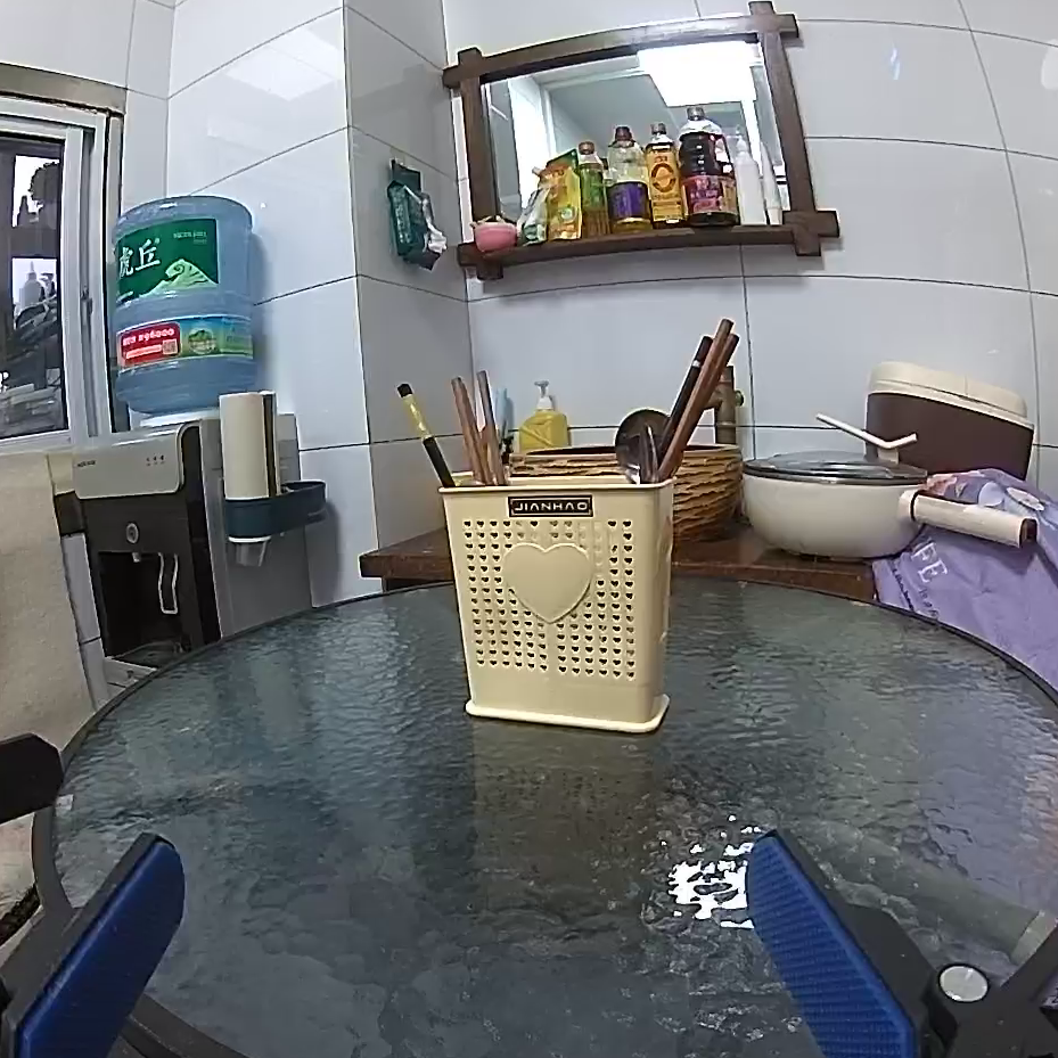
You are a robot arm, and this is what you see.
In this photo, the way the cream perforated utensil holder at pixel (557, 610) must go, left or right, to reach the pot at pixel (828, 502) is right.
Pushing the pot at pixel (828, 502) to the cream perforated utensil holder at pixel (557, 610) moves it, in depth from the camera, closer
